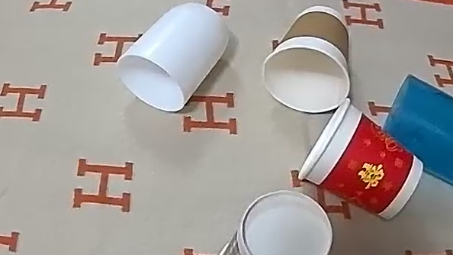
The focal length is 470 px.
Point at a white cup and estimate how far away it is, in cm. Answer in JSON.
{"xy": [175, 63], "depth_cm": 38.4}
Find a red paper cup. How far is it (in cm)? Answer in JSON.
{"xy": [364, 171], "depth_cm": 32.9}
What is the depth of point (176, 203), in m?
0.371
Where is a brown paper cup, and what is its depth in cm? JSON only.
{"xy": [310, 67], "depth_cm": 39.3}
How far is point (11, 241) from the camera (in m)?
0.345
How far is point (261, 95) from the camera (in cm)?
43.6
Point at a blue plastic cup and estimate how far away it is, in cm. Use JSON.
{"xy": [444, 140], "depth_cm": 35.3}
